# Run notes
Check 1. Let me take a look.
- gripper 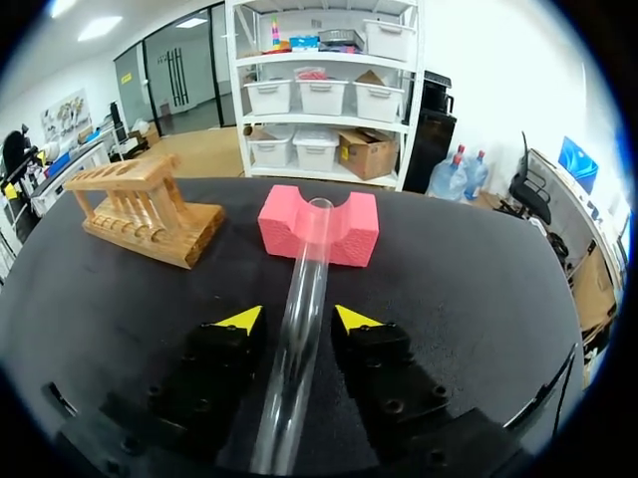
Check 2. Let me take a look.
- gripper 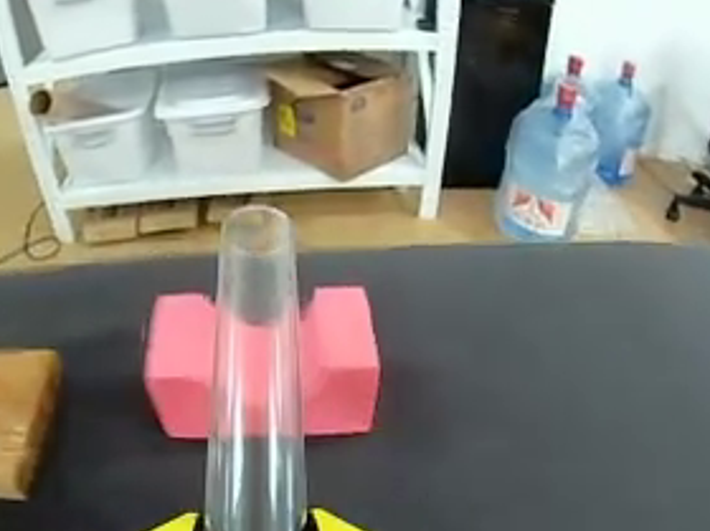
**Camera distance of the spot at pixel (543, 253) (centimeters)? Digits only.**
30.0

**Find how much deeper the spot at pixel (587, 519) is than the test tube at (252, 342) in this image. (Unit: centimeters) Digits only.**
5.3

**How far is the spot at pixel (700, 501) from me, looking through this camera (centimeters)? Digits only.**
18.0

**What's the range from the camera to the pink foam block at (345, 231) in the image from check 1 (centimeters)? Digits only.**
13.8

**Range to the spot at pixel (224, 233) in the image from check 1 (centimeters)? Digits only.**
18.3

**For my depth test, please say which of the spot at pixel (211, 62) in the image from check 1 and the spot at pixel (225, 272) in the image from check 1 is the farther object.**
spot at pixel (211, 62) in the image from check 1

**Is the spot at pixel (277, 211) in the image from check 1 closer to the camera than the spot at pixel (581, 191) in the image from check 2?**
Yes.

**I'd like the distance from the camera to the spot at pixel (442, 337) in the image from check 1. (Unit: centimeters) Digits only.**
10.9

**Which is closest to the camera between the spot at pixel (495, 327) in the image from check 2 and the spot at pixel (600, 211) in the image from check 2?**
spot at pixel (495, 327) in the image from check 2

